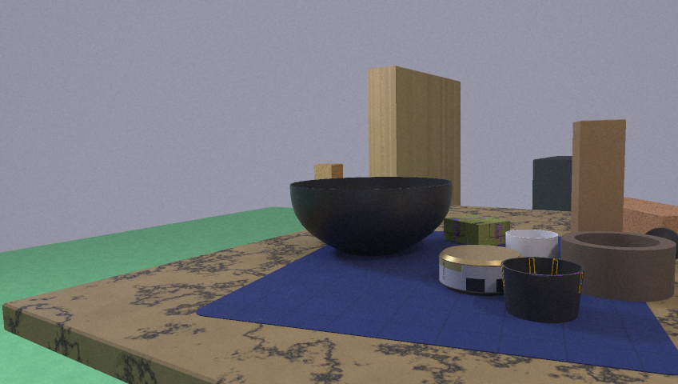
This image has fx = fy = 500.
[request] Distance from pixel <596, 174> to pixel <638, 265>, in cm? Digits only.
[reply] 15
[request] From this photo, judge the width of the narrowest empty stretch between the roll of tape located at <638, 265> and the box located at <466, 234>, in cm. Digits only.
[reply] 16
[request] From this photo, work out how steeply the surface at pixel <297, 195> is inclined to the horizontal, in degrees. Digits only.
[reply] 87
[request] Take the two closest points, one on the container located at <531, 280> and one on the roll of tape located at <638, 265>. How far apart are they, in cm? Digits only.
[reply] 4
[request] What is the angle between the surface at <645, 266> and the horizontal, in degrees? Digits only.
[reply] 90
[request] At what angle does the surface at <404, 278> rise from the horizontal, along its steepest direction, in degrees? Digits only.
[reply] 0
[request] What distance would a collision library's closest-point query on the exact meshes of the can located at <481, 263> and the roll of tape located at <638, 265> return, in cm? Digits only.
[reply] 4
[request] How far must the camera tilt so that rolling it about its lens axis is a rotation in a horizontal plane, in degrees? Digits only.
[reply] 85
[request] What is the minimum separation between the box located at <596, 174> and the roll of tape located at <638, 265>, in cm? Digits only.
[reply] 3
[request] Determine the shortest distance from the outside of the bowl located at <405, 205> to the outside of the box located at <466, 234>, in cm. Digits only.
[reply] 3
